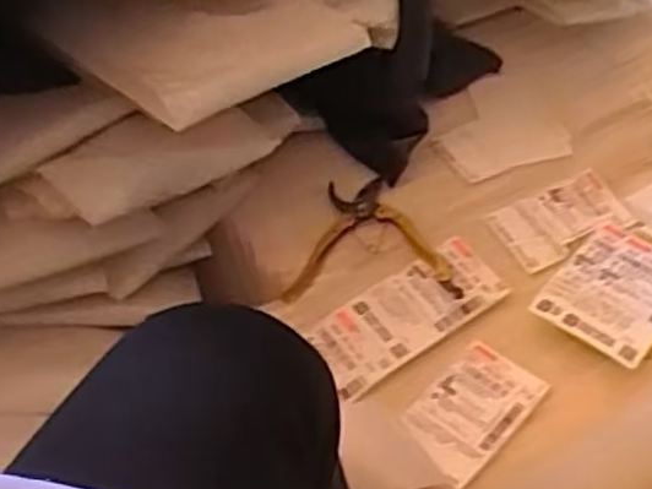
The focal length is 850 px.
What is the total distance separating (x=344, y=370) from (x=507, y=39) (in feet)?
1.593

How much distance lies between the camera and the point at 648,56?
0.958m

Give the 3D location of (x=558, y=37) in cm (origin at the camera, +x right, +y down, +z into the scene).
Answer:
(25.6, -22.5, 94.8)

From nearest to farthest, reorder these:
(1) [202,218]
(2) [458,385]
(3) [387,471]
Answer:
(3) [387,471] < (2) [458,385] < (1) [202,218]

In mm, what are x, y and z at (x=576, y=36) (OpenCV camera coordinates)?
(277, -227, 949)

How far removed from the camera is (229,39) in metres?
0.664

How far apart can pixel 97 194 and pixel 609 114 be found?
1.837 ft

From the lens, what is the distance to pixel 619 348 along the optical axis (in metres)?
0.667

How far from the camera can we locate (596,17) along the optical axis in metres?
0.940

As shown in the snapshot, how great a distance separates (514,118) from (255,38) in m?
0.338

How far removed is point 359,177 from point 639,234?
268 millimetres

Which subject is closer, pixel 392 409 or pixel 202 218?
pixel 392 409

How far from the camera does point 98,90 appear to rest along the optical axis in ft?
2.370

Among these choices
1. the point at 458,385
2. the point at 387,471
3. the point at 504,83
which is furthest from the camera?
the point at 504,83

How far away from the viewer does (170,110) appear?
60.8 cm

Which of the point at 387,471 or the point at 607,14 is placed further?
the point at 607,14

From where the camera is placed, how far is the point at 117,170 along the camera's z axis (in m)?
0.657

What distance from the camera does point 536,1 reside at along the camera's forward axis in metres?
0.939

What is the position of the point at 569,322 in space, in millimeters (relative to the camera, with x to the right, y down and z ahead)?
(200, 65, 686)

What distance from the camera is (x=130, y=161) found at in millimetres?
657

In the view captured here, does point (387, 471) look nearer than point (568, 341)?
Yes

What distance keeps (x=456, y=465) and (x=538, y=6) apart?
1.791ft

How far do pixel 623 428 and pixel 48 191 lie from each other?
1.558 ft
